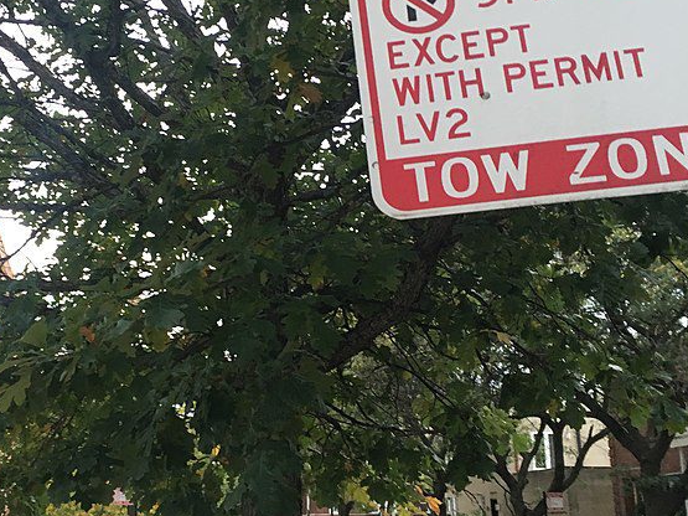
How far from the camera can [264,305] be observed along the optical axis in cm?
452

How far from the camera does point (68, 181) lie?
22.2 feet

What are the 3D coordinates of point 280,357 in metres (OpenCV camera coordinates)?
(-0.30, 0.47, 4.29)

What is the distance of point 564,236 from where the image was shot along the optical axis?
5844mm

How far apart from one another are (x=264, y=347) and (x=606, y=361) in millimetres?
2851

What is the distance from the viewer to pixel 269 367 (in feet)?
13.7

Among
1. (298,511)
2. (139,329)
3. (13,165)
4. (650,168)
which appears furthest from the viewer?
(13,165)

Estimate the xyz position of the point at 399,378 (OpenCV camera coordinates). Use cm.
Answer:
(47, 102, 789)

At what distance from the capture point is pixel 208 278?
15.1ft

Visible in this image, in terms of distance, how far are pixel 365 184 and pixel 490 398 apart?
2739 mm

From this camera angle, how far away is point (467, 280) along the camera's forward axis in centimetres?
610

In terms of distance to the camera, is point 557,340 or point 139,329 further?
point 557,340

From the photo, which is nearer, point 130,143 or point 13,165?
point 130,143

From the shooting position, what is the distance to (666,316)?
781 inches

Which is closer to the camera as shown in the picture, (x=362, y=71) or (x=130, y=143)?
(x=362, y=71)

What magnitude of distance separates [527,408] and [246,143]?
101 inches

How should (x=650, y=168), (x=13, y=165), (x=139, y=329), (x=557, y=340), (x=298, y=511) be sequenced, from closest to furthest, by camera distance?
(x=650, y=168) < (x=139, y=329) < (x=298, y=511) < (x=557, y=340) < (x=13, y=165)

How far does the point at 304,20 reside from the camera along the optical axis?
15.7ft

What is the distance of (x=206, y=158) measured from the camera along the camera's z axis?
195 inches

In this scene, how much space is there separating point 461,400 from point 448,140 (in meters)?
5.66

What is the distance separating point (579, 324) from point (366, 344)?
183 centimetres

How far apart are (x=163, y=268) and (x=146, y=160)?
625 millimetres

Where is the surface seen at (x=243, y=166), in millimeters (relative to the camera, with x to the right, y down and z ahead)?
(-594, -539, 5342)
